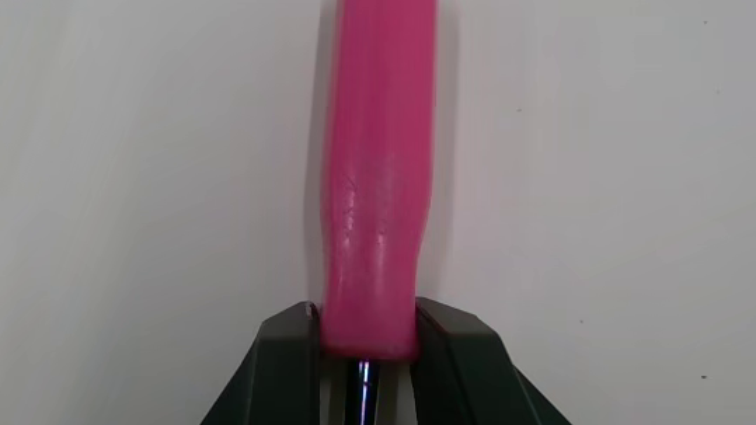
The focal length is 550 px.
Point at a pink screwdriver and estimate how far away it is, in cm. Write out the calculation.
Pixel: (380, 138)
Endpoints: (327, 261), (416, 266)
Apparent size = sqrt((416 - 327)**2 + (266 - 261)**2) = 89 px
Actual size ~ 1.5 cm
Depth = focal length * actual size / apparent size = 550 * 1.5 / 89 = 9.3 cm
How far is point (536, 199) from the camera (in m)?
0.11
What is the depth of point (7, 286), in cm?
10.6
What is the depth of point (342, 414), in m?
0.10
